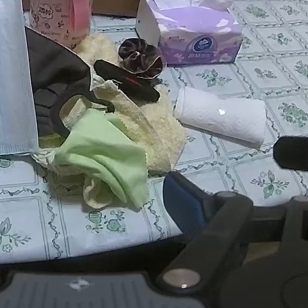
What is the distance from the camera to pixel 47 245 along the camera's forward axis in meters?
0.311

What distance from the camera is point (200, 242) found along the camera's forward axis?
82 millimetres

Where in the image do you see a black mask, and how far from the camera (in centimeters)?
(57, 76), 34.2 centimeters

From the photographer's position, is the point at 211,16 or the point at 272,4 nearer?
the point at 211,16

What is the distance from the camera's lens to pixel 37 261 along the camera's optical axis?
303 mm

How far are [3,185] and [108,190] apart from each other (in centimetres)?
10.5

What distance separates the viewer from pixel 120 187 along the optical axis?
1.102 feet

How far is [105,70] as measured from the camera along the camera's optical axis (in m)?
0.390

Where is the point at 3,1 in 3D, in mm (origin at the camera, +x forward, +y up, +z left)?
(315, 155, 152)

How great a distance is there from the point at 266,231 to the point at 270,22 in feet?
2.095

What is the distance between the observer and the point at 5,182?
13.05 inches

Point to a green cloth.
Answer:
(104, 156)

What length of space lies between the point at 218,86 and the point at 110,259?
282 millimetres

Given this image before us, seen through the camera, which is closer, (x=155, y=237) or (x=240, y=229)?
(x=240, y=229)

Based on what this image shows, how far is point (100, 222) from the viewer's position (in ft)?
1.111

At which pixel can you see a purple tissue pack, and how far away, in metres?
[192, 28], 0.453 metres

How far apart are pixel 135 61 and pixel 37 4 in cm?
14.5

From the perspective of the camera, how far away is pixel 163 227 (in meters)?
0.351

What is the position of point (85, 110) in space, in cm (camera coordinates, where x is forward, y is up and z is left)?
(35.2, 4.4, 6.9)
